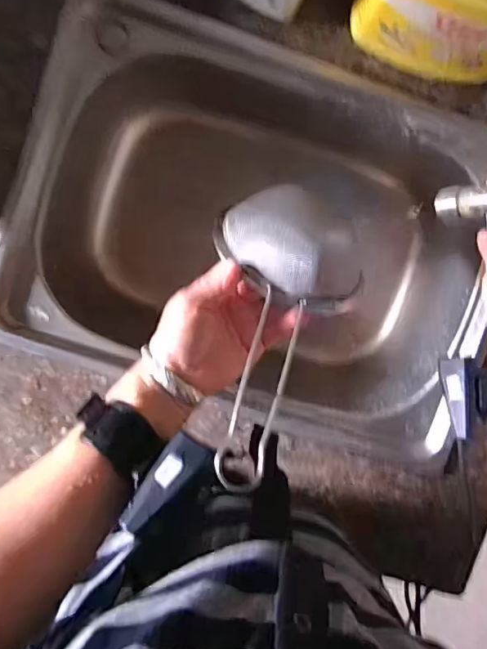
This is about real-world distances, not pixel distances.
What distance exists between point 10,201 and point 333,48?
0.368 meters

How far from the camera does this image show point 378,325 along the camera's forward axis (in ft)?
2.310

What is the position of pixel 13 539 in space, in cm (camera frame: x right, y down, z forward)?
(-13.3, 12.3, 30.6)

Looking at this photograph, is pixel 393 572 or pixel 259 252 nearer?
pixel 259 252

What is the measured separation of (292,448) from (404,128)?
37.2 cm

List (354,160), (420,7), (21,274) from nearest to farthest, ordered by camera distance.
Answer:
(420,7), (21,274), (354,160)

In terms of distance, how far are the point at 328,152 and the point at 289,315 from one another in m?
0.367

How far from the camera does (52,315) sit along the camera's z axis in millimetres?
528

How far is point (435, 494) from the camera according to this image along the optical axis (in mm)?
560

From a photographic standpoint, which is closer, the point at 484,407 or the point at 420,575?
the point at 484,407

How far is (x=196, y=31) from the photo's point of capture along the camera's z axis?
18.46 inches

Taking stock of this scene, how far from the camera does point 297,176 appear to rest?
2.226 ft

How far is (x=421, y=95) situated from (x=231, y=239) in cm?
28.3

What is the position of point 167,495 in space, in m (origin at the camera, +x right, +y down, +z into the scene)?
(-0.048, 0.108, 0.330)

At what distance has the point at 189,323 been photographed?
366 mm

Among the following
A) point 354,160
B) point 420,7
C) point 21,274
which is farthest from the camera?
point 354,160

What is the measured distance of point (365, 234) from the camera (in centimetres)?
69.1

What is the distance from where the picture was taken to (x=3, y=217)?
0.497m

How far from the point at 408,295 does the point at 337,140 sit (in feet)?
0.794

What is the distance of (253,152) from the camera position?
68.1 centimetres

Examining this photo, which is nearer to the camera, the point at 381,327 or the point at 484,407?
the point at 484,407

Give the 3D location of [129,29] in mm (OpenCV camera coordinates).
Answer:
(-114, -298, 467)

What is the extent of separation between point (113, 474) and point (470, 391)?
0.951ft
